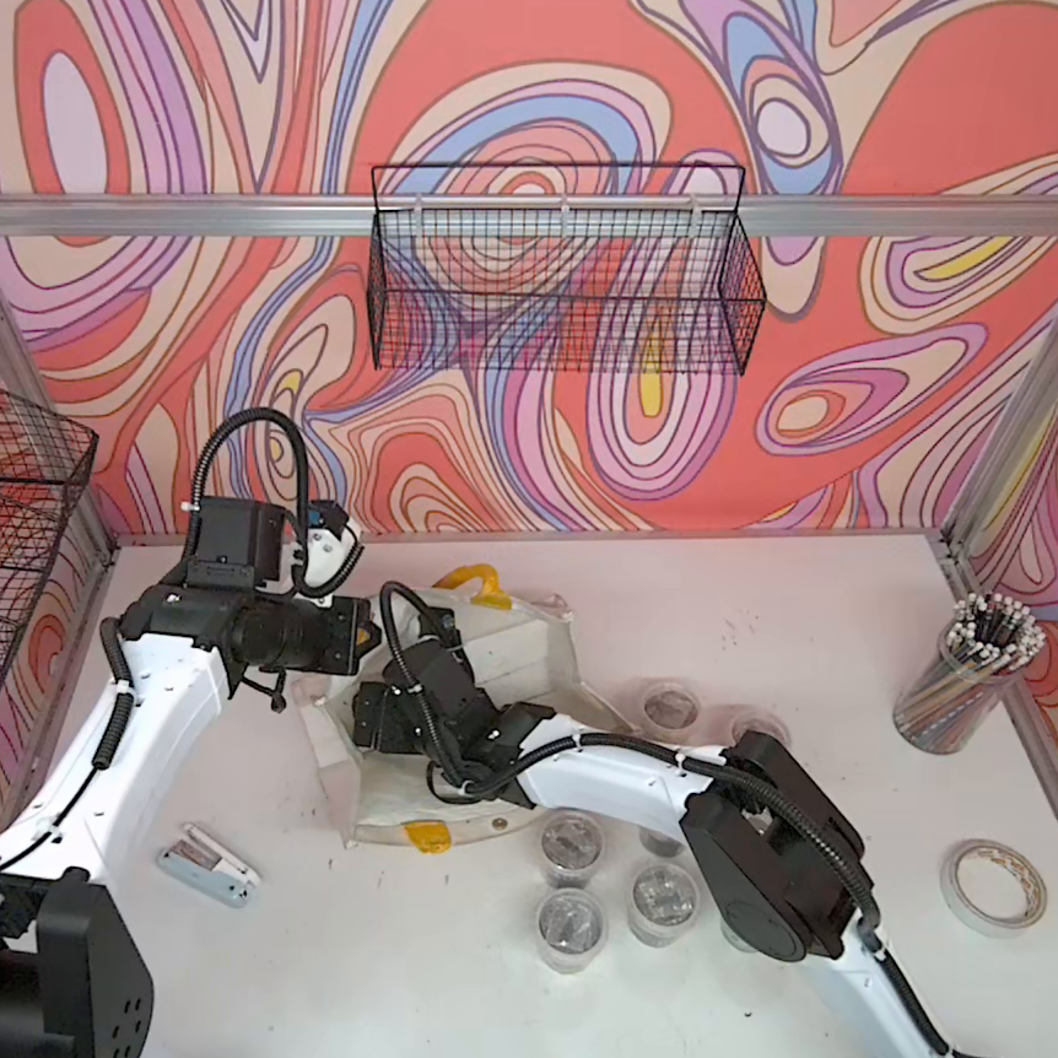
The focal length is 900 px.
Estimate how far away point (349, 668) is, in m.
0.737
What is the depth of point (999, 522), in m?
1.191
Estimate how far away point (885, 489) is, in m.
1.221
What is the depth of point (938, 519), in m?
1.265
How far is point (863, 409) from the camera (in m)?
1.120
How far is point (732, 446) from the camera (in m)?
1.159
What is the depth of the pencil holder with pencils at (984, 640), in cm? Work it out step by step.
Endpoints: (948, 677), (1021, 604)
Actual span ≈ 10.3 cm
Apparent span = √((1021 - 948)² + (677 - 604)²) = 103 px
Depth = focal length · actual span / apparent span = 900 · 10.3 / 103 = 90.0 cm
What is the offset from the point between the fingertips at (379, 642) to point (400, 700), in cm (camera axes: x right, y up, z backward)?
2.7, -4.8, 7.2
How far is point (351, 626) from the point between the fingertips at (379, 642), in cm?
10.9
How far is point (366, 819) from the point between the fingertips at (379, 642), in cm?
16.4
